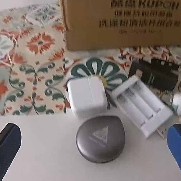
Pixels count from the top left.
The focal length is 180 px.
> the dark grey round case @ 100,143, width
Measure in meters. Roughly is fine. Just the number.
0.05
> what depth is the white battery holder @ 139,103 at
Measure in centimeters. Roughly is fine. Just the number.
23
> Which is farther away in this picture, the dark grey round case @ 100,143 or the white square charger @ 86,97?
white square charger
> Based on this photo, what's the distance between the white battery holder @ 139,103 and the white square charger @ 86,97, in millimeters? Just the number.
72
